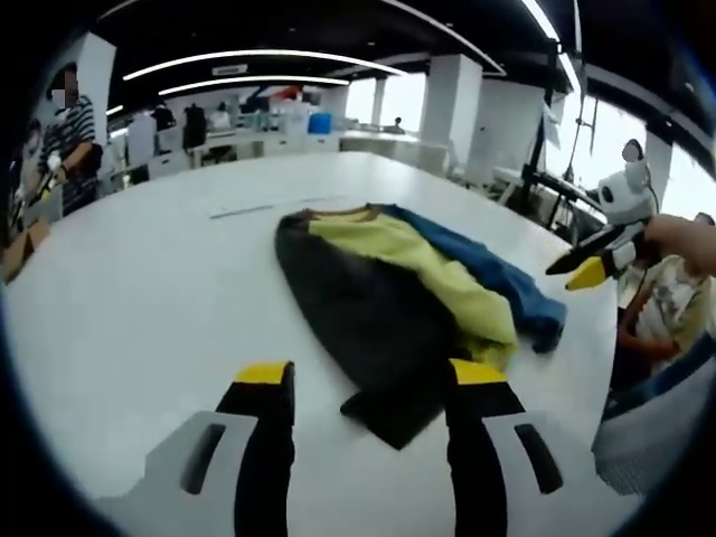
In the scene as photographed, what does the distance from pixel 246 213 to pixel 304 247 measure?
0.221m

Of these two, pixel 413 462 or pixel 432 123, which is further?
pixel 432 123

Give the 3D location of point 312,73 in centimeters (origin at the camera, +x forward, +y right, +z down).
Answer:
(479.2, -151.2, -521.9)

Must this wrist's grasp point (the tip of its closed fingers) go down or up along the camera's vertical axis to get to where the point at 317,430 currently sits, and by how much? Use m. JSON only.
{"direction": "down", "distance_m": 0.057}

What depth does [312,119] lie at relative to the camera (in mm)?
2137

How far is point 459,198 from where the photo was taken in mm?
605

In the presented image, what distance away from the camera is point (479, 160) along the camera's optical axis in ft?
13.494

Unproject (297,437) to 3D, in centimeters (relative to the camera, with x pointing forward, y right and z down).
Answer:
(11.8, -4.6, 11.1)

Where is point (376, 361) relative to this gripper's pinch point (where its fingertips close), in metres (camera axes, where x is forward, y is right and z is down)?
(0.025, 0.008, 0.014)

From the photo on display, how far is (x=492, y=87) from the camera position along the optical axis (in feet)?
10.708

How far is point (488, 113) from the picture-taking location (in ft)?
11.767

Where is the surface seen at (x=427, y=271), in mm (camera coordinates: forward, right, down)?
(185, 47, 5)

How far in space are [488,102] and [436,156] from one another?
2137 mm

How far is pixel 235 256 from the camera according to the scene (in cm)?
27.2

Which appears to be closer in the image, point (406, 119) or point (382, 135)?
point (382, 135)

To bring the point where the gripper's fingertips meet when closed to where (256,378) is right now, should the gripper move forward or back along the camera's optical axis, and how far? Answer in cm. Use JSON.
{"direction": "back", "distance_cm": 3.6}

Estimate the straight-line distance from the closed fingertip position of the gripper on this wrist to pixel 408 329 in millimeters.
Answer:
53

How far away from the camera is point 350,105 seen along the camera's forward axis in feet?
17.546

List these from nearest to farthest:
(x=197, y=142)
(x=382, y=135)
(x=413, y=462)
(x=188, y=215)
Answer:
(x=413, y=462) < (x=188, y=215) < (x=197, y=142) < (x=382, y=135)

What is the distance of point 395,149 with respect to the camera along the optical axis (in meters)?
2.745

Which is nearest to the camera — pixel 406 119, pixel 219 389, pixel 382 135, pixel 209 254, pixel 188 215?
pixel 219 389

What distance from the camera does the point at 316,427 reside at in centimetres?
12.6

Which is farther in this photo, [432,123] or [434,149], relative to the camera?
[432,123]

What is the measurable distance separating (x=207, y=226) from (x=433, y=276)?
0.362 metres

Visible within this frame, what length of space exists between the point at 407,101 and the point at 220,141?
4.411 m

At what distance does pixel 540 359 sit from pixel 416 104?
5639mm

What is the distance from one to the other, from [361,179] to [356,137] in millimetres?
2274
